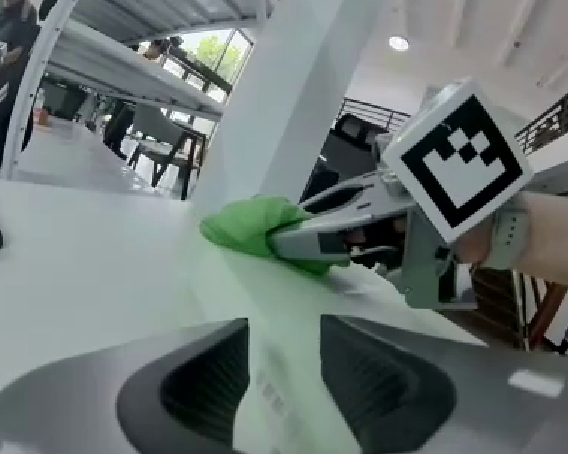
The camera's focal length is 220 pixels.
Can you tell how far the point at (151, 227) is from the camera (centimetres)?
Roughly 25.1 centimetres.
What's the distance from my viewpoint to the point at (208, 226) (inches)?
About 7.6 inches from the camera.
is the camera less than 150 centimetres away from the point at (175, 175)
No.
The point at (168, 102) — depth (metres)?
Maybe 0.765 metres.
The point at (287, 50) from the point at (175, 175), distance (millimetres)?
2752 millimetres
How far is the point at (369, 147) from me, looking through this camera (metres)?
The depth is 1.282 metres.
